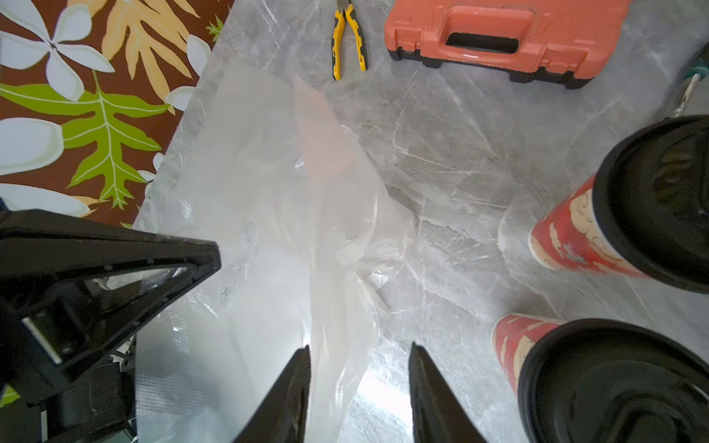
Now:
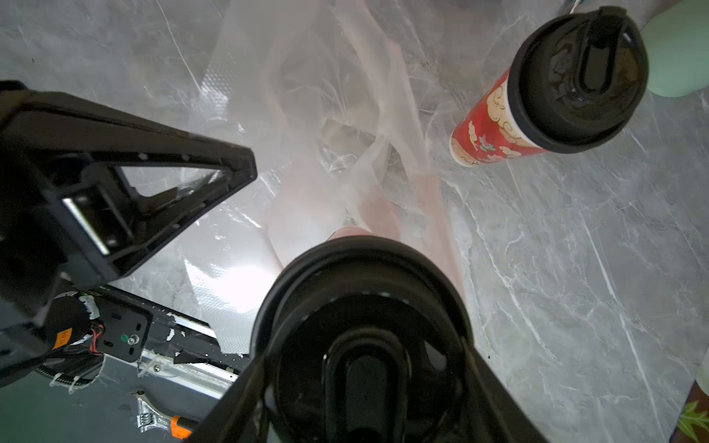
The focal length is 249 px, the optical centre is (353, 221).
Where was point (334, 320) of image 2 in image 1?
moved
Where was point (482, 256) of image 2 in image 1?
hidden
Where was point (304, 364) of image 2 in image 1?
moved
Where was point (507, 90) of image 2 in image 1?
[592, 202]
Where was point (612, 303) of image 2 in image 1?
out of view
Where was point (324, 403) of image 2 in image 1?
moved
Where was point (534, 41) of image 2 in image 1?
[627, 152]
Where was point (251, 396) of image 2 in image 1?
on the gripper
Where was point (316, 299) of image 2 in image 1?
moved
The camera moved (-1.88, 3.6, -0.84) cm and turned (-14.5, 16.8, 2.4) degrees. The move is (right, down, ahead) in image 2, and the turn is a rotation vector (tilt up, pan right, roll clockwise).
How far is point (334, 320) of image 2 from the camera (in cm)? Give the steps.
In image 1: it moved, so can't triangulate
Estimated depth ~ 8.0 cm
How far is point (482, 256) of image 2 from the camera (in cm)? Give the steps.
In image 1: hidden, so can't triangulate
Estimated depth ~ 35.2 cm
